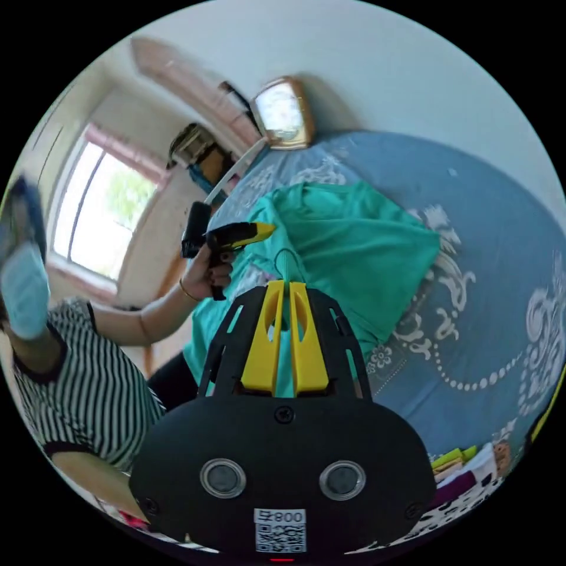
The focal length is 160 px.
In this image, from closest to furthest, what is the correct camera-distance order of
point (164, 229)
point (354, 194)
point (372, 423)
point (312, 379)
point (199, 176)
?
1. point (372, 423)
2. point (312, 379)
3. point (354, 194)
4. point (199, 176)
5. point (164, 229)

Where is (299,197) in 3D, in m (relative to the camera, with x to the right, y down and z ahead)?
(0.057, -0.295, 0.494)

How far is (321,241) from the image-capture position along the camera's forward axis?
38.1 centimetres

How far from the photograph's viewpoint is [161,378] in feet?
1.573

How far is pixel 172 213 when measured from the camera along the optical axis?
262.2 centimetres

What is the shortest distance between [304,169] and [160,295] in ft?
13.031

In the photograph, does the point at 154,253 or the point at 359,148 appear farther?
the point at 154,253

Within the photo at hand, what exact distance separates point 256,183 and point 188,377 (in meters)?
0.938

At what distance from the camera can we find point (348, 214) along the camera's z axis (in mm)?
352

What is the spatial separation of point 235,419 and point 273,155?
110.1 cm

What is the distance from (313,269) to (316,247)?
6.2 centimetres

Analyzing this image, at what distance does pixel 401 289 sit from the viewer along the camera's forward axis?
241mm

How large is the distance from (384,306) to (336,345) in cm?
23.1

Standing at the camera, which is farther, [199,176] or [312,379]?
[199,176]

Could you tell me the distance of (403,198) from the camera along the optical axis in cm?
28.8

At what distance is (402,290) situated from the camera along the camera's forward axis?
239 mm

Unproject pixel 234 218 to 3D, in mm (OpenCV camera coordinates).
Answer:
(-237, -337, 750)

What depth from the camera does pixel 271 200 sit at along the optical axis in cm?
56.7

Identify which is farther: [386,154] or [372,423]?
[386,154]

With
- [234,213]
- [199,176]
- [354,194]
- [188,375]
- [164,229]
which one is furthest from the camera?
[164,229]

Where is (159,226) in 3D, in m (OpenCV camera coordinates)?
(-2.434, -1.190, 2.592)

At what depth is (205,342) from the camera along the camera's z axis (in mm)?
521

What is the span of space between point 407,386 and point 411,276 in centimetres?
18.5
